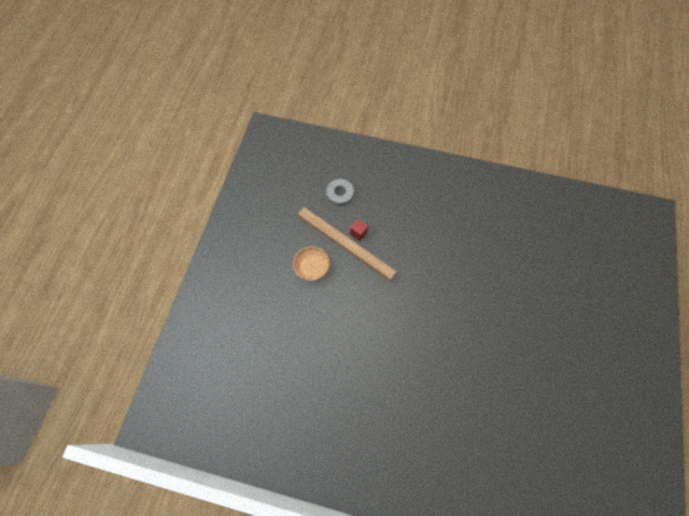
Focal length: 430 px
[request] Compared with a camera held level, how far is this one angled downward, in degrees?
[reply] 68
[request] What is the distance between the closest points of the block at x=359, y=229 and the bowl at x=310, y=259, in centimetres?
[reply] 8.7
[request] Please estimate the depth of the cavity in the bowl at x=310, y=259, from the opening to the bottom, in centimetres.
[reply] 2.1
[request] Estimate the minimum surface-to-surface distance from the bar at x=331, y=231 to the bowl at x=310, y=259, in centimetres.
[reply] 4.2
